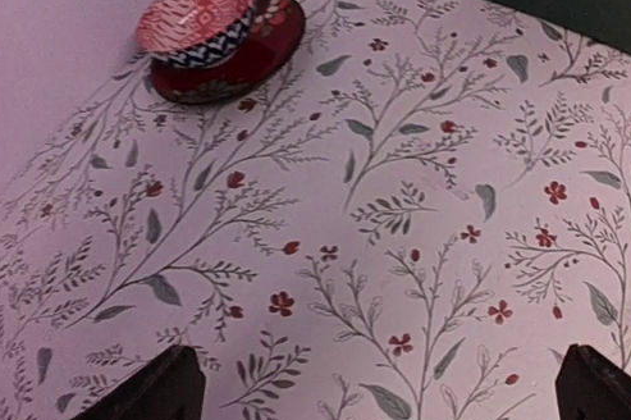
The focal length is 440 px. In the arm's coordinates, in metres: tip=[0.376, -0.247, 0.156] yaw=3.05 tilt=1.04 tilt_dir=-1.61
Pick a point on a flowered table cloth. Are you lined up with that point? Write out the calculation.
Flowered table cloth: pixel (466, 192)
Going straight down, the gripper lands at: (405, 398)
Gap right in the picture ≈ 0.044 m
Gap up in the picture ≈ 0.133 m
Picture right, in the arm's axes = (cos(yaw), sin(yaw)) = (cos(3.05), sin(3.05)) = (-0.996, 0.091)
Picture up, in the arm's axes = (-sin(yaw), cos(yaw)) = (-0.091, -0.996)
Move = gap right × picture right + gap up × picture up = 0.044 × (-0.996, 0.091) + 0.133 × (-0.091, -0.996) = (-0.056, -0.128) m
Goal = tip + move = (0.376, -0.247) + (-0.056, -0.128) = (0.320, -0.375) m
Distance to move = √((-0.056)² + (-0.128)²) = 0.140 m
Lined up (within 0.02 m)? 0.140 ≥ 0.02, so no
